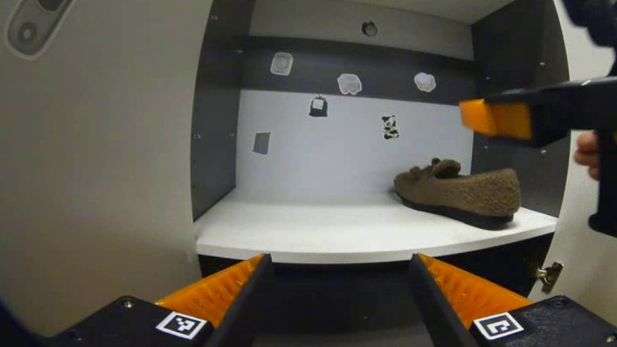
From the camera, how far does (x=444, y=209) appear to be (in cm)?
34.1

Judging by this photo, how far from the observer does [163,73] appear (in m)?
0.163

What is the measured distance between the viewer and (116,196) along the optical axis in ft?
0.428

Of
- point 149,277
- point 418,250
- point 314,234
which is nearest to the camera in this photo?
point 149,277

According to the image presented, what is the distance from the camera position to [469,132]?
0.496 m

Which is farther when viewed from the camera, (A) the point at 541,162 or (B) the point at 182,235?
(A) the point at 541,162

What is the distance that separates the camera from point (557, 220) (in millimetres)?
261

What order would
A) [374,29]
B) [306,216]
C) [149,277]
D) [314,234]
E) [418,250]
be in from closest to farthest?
[149,277] → [418,250] → [314,234] → [306,216] → [374,29]

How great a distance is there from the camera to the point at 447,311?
87 mm

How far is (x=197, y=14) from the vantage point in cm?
18.4

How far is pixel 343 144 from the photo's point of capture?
0.497 m

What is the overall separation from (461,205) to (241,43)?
43.5 cm

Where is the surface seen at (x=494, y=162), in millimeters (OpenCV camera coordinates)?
(347, -13, 436)

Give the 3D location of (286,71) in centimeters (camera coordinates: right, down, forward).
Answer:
(-4.2, -20.4, 45.9)

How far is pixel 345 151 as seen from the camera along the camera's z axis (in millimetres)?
500

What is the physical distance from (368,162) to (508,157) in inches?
10.33

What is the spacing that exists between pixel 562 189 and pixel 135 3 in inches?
19.51

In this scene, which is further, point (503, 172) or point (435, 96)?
point (435, 96)

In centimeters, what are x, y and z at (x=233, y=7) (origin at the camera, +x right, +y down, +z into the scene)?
(-11.7, -26.1, 31.7)

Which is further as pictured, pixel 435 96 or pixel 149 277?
pixel 435 96

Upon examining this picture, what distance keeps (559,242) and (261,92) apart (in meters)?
0.556

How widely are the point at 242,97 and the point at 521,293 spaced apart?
0.622 metres

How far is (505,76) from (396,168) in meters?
0.292
